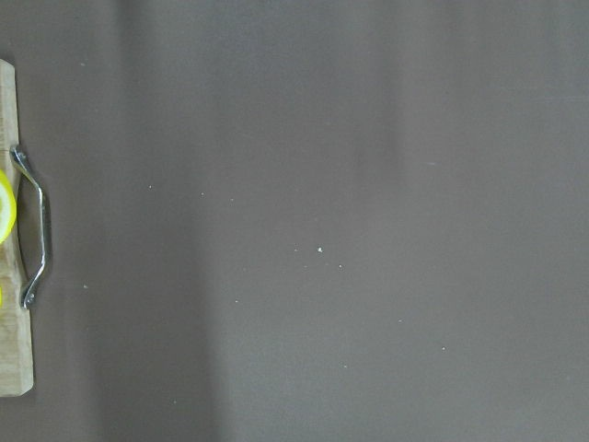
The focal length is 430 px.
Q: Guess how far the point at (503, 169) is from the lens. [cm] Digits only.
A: 32.5
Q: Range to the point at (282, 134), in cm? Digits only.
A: 31.8
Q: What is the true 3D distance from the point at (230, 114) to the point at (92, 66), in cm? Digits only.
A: 10.7
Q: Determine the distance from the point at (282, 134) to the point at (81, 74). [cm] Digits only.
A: 15.4
